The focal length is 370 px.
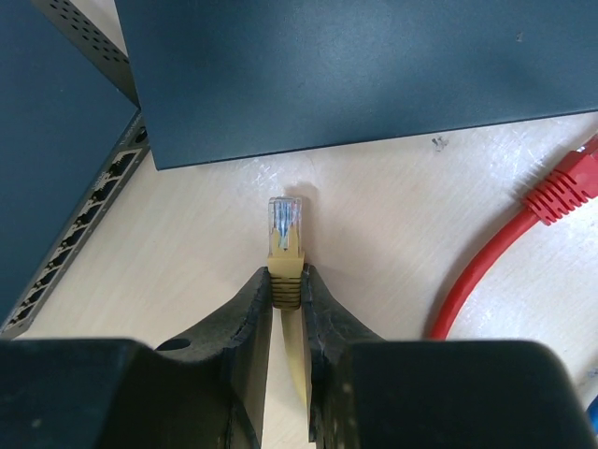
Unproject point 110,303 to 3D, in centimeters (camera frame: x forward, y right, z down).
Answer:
(17.7, -9.2, 3.7)

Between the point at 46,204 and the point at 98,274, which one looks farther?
the point at 98,274

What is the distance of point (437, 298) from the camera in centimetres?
14.0

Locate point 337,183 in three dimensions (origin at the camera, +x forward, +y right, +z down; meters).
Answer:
(0.135, 0.014, -0.016)

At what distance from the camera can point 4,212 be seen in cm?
14.4

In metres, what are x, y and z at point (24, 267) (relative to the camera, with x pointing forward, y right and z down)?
(0.150, -0.114, 0.017)

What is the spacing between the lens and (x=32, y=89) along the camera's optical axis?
12.4 cm

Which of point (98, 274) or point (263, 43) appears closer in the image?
point (263, 43)

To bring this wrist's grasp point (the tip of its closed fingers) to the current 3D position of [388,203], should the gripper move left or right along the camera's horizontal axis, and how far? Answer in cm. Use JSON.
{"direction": "right", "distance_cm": 3.7}

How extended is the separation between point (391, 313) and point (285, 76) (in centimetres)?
9.7

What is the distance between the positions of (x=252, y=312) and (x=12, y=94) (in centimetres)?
11.5

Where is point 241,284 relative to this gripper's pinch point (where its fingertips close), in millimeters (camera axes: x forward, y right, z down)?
(9, -20, 5)

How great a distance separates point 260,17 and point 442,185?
79 mm

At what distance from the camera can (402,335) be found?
0.486 ft

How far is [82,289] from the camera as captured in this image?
0.585 feet

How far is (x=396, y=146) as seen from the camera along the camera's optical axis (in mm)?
127

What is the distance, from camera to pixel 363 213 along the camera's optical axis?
13.6cm

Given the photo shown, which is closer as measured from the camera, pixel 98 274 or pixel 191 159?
pixel 191 159

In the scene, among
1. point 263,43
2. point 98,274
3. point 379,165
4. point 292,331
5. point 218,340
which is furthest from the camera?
point 98,274

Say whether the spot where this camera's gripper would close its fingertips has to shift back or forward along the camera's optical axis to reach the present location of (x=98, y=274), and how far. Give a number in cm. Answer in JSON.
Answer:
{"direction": "forward", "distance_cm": 2.4}

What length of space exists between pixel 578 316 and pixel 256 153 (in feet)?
0.415

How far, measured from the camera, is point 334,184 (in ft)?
0.445

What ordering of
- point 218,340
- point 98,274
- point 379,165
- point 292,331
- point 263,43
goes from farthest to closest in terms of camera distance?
point 98,274 → point 292,331 → point 379,165 → point 263,43 → point 218,340

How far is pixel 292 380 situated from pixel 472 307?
0.273 feet

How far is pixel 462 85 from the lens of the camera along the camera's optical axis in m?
0.096

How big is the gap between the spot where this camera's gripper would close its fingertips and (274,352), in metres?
0.040

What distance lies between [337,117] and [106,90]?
76mm
